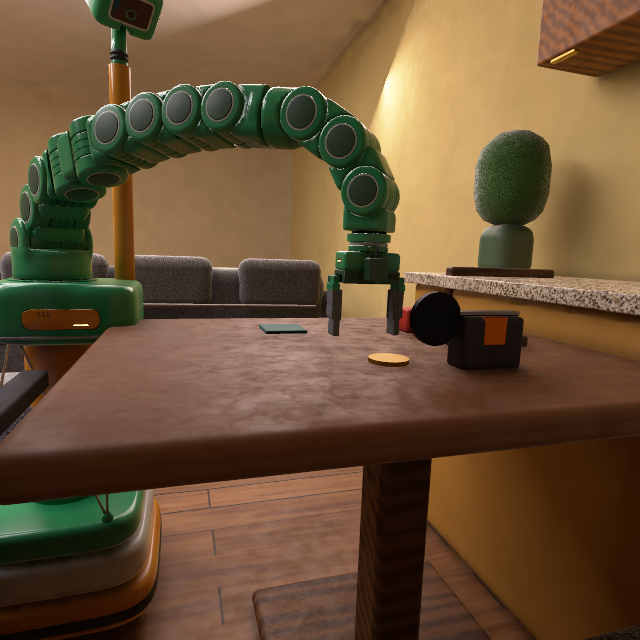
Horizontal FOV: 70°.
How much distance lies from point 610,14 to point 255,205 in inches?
210.72

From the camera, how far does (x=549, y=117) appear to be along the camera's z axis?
6.317 feet

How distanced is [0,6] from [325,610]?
4.902m

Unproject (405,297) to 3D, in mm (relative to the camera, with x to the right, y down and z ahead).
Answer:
(599, -158, 3176)

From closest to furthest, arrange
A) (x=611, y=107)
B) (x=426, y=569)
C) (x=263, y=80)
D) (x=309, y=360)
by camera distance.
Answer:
(x=309, y=360), (x=426, y=569), (x=611, y=107), (x=263, y=80)

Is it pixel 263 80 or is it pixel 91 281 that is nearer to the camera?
pixel 91 281

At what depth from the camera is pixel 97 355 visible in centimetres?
77.2

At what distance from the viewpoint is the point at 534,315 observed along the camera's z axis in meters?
1.144

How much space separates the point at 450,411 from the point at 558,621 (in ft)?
2.958

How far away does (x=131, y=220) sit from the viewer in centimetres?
121.9

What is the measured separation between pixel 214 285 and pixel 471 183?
1.801 metres

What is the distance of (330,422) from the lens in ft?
1.643

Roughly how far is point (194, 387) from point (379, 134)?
11.152 ft

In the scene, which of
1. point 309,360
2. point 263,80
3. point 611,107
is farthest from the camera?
point 263,80

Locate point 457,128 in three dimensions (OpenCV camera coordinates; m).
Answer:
(0.778, -1.084, 2.564)

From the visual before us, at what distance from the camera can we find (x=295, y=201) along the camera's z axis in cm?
619.4

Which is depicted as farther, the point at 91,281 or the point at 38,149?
the point at 38,149

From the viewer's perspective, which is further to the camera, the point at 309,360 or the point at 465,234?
the point at 465,234

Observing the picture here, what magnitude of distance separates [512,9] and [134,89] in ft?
15.770

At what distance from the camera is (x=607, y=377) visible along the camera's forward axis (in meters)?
0.745

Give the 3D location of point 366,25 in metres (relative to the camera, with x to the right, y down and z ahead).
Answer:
(0.388, -2.458, 3.782)

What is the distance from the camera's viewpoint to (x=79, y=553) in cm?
107.3

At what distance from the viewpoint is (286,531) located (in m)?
1.571
